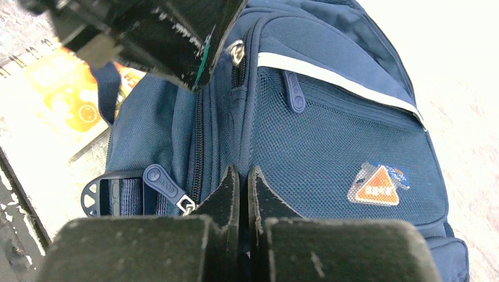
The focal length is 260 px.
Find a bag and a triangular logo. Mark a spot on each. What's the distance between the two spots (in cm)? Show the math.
Bag: at (303, 111), depth ≈ 17.4 cm
Triangular logo: at (376, 193), depth ≈ 19.1 cm
Offset across the image ≈ 8.4 cm
Depth offset = 19.1 - 17.4 = 1.7 cm
Distance = √(offset across the image² + depth offset²) = √(8.4² + 1.7²) = 8.6 cm
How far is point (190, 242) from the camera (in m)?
0.032
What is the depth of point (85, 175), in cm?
20.7
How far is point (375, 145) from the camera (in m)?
0.207
